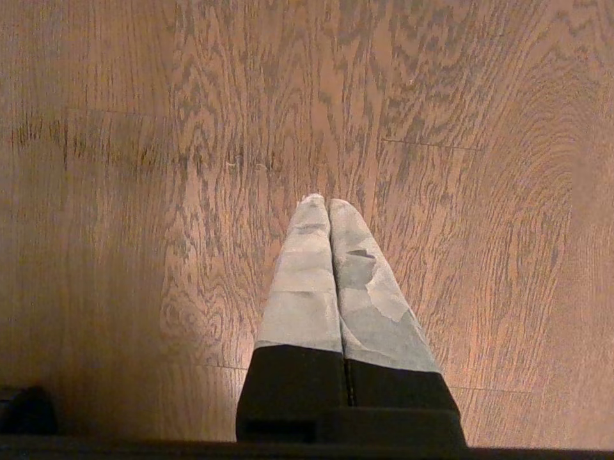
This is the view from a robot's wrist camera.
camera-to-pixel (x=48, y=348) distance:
51.7 cm
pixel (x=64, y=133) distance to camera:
47.4 cm
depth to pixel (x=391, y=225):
52.0 cm
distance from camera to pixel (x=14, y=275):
49.8 cm
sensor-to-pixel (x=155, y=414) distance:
54.1 cm
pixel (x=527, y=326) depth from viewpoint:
56.1 cm
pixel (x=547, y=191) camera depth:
52.8 cm
